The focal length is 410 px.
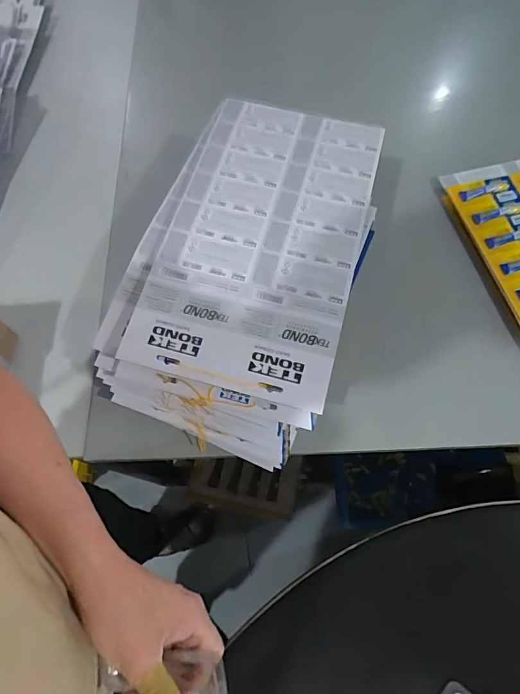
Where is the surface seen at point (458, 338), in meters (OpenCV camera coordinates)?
(0.294, -0.013, 0.607)

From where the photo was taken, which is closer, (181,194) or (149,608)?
(149,608)

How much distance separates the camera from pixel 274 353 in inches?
17.98

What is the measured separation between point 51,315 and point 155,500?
772 mm

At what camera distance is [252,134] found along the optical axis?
56.5 centimetres

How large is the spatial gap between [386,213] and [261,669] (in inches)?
25.77

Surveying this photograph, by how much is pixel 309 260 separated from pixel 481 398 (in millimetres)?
311

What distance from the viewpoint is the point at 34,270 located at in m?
0.784

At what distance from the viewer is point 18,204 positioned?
754mm

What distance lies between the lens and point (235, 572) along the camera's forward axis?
3.754 ft

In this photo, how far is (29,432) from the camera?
342 millimetres

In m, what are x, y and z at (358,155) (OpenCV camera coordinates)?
(0.131, -0.254, 0.547)

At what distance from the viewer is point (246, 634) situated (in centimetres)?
47.0

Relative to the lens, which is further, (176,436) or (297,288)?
(176,436)

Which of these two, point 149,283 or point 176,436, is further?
point 176,436

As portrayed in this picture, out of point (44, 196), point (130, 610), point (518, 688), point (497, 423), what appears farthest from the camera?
point (44, 196)

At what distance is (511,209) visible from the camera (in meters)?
0.650

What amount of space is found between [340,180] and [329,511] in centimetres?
97.0

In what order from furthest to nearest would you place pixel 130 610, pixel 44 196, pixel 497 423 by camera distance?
pixel 44 196, pixel 497 423, pixel 130 610

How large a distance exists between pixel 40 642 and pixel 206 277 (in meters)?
0.365

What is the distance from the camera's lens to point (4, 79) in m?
0.737

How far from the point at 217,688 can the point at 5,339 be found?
1.590 feet

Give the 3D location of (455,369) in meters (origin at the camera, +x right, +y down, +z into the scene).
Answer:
(0.281, 0.032, 0.590)
